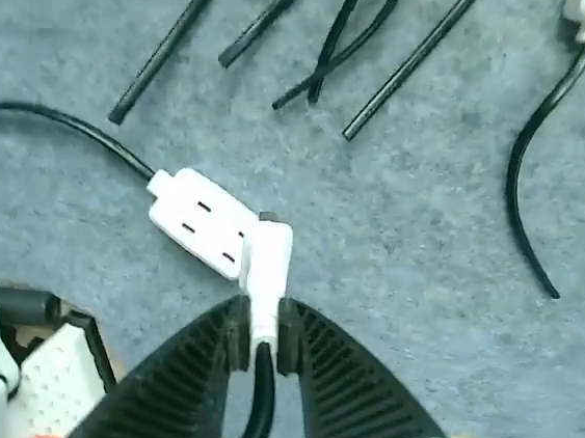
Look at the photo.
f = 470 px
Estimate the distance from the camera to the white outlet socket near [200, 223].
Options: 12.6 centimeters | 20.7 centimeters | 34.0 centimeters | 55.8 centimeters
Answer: 20.7 centimeters
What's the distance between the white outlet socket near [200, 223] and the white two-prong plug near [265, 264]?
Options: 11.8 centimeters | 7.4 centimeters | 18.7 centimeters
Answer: 7.4 centimeters
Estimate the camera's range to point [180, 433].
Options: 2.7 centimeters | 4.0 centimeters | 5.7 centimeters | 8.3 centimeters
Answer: 8.3 centimeters
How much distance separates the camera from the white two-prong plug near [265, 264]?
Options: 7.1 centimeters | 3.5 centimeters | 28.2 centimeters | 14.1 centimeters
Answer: 14.1 centimeters
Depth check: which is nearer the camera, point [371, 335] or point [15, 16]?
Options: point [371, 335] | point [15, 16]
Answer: point [15, 16]
